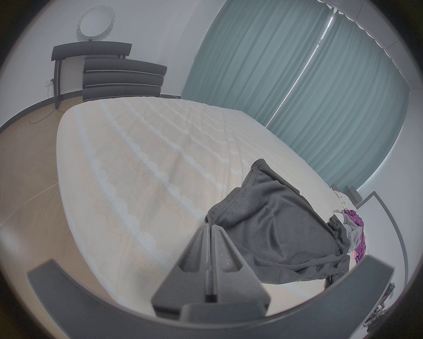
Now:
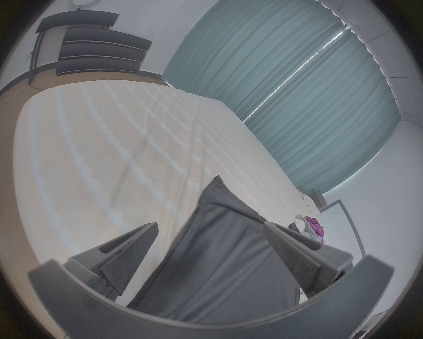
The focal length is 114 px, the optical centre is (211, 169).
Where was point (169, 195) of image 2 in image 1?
[218, 178]
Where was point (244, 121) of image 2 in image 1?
[266, 126]
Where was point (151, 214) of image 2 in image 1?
[205, 191]
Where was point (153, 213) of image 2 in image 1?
[207, 190]
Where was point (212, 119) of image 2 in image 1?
[238, 125]
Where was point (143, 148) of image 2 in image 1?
[189, 143]
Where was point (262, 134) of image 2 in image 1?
[286, 137]
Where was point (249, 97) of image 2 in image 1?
[266, 103]
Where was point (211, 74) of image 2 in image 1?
[226, 88]
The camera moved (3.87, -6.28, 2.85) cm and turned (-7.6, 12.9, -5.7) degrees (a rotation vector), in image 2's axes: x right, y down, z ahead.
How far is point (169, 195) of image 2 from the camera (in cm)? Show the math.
In image 1: (218, 178)
Lens distortion: small
Without the rotation = (218, 178) rotated by (7.6, -12.9, 5.7) degrees = (192, 162)
Parallax in y = 162 - 195 = -33 px
Pixels from centre = 162 - 169 = -7 px
Depth = (focal length * move down - pixels from centre * move ahead) / parallax = (114 * (-6.28) - (-7) * 2.85) / (-33) = (-715.92 - (-19.95)) / (-33) = -695.97 / (-33) = 21.1 cm
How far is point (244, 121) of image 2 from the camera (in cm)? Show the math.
In image 1: (266, 126)
Lens distortion: too large to triangulate
Depth by eye: about 143.3 cm
